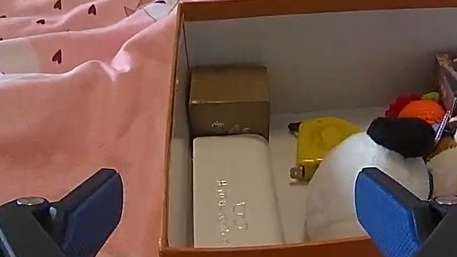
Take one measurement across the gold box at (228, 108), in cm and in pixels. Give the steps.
True size ≈ 5.4 cm
Edges: (228, 65), (228, 135)
Size in the image = 135 - 65 = 70 px
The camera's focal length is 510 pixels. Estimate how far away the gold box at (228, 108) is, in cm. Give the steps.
Depth = focal length × true size / size in the image = 510 × 5.4 / 70 = 39.3 cm
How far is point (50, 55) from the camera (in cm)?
47.6
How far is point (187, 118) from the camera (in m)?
0.366
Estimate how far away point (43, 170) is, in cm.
32.0
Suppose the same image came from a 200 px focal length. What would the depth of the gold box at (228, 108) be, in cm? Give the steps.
Depth = focal length × true size / size in the image = 200 × 5.4 / 70 = 15.4 cm
